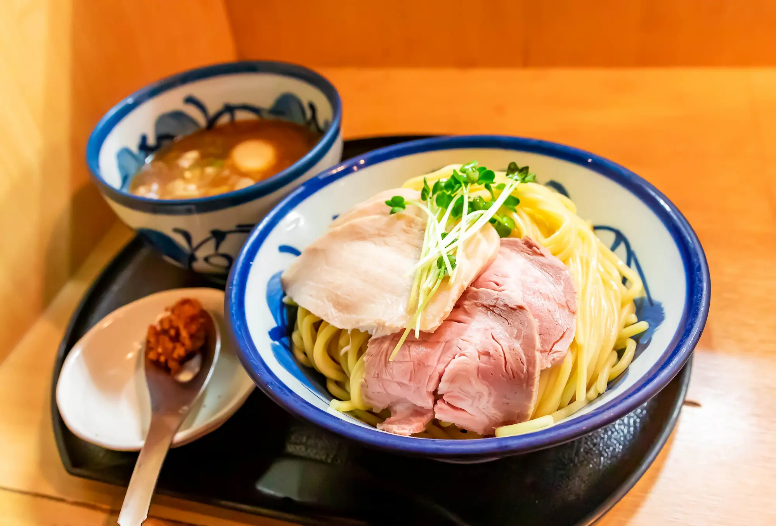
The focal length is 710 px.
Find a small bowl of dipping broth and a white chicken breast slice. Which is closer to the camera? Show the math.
Small bowl of dipping broth: pixel (214, 153), depth ≈ 41.8 cm
White chicken breast slice: pixel (378, 269), depth ≈ 29.4 cm
Depths: 29.4 < 41.8
Closer to the camera: white chicken breast slice
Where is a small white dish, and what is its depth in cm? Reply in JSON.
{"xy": [122, 385], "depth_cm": 33.9}
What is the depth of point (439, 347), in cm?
27.6
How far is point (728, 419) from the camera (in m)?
0.306
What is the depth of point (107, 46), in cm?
44.0
